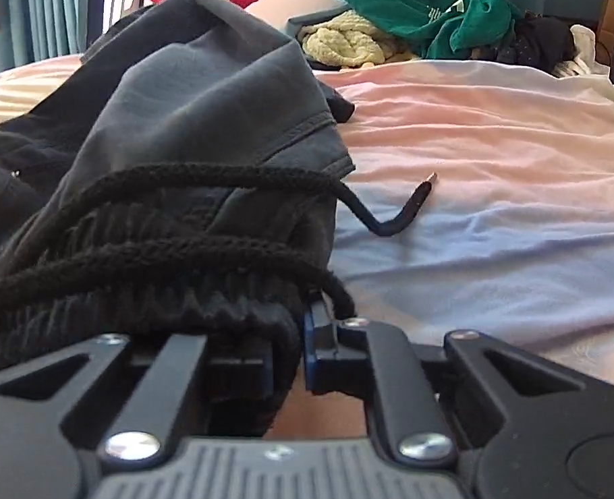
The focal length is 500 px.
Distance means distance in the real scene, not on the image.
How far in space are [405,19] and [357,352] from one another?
5.251ft

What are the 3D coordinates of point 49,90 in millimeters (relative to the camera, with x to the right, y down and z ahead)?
(-347, -206, 591)

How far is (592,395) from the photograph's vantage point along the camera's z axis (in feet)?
0.218

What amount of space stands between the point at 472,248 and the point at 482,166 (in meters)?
0.168

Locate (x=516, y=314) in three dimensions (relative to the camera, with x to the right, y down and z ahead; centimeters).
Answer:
(13.2, 4.4, 29.8)

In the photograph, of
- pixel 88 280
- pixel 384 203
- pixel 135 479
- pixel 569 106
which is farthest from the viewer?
pixel 569 106

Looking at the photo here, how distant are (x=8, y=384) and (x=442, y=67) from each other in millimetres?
719

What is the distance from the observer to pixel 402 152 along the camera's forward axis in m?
0.518

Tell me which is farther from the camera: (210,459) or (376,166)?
(376,166)

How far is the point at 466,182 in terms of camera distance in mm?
473

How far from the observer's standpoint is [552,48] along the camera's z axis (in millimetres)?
1276

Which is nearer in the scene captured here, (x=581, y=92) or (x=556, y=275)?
(x=556, y=275)

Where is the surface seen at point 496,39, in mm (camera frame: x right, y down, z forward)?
(560, -594, 1302)

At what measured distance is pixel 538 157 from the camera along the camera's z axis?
1.711ft

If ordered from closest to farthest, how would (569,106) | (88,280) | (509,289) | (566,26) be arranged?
(88,280) → (509,289) → (569,106) → (566,26)

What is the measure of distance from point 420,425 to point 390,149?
48.0 cm

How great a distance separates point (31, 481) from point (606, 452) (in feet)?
0.235

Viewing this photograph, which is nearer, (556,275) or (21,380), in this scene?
(21,380)

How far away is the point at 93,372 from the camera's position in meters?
0.077

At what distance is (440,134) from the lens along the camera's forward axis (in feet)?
1.808

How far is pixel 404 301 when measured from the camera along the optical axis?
31.1 centimetres

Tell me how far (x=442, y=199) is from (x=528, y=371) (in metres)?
0.372

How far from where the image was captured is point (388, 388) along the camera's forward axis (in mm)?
76
